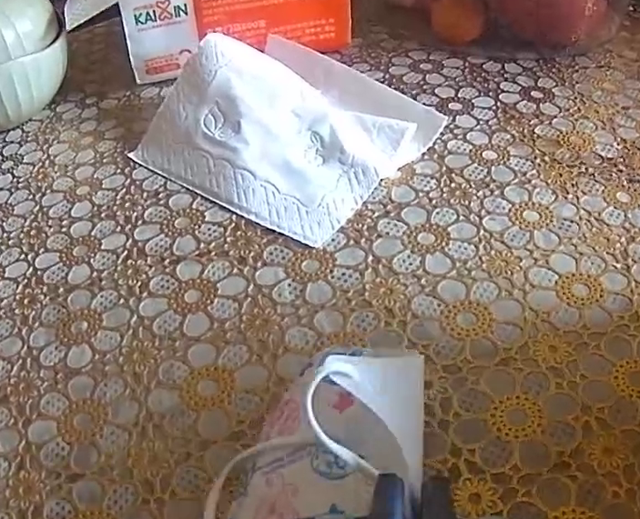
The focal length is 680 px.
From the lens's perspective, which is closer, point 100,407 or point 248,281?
point 100,407

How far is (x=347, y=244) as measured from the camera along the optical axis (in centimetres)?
27.4

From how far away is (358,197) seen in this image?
29.1cm

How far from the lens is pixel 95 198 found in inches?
12.29

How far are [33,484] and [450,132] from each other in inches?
9.46

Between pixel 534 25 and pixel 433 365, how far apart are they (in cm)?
23.9

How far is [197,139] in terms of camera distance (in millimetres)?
317

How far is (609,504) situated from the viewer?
7.23 inches

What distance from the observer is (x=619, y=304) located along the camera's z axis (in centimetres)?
23.9

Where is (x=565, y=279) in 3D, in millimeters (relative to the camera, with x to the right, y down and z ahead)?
(94, 7, 251)

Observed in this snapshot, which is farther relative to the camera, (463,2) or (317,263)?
(463,2)

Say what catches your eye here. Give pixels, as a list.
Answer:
- printed face mask (332, 440)

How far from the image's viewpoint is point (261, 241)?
0.279m

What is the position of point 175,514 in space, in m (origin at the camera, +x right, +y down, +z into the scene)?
(-0.047, 0.078, 0.197)

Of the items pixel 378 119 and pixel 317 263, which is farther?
pixel 378 119

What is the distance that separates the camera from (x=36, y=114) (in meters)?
0.371

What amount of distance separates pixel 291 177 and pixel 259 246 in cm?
3.9

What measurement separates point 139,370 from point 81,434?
32mm
